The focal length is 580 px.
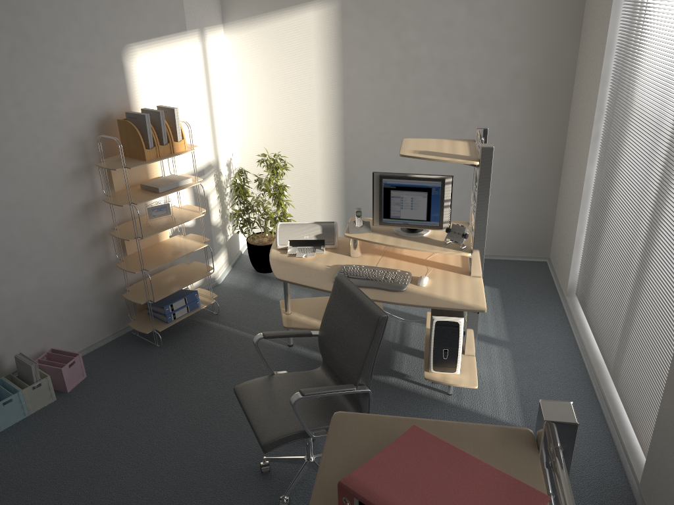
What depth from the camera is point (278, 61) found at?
517cm

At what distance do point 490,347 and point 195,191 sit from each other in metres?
2.65

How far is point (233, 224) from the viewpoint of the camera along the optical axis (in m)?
5.62

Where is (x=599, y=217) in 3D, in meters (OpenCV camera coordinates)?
(1.87, -0.25, 4.17)

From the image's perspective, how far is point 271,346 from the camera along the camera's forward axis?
433 centimetres

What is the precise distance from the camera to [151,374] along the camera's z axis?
4049mm

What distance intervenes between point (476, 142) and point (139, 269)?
2.47 meters

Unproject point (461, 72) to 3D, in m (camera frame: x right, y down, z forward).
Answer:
(1.05, -1.53, 4.96)

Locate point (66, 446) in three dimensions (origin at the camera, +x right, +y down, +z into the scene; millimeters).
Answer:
(-1588, 1139, 3431)

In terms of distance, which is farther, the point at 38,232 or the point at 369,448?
the point at 38,232

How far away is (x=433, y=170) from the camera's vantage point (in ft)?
17.6

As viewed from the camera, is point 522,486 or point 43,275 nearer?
point 522,486

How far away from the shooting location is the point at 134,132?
389cm

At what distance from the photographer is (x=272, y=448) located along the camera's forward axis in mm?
2674

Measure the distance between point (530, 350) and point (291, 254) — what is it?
6.06 feet

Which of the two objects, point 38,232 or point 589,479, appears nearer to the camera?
point 589,479

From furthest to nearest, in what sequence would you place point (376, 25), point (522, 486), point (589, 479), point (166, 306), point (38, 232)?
point (376, 25), point (166, 306), point (38, 232), point (589, 479), point (522, 486)

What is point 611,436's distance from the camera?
3.39 metres

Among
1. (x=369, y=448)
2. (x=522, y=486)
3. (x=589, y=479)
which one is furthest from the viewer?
(x=589, y=479)

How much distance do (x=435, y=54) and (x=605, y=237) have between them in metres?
2.08

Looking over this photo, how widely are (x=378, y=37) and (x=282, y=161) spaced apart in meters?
1.43

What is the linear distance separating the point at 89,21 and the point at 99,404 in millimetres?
2477

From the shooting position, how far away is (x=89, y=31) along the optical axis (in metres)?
3.79
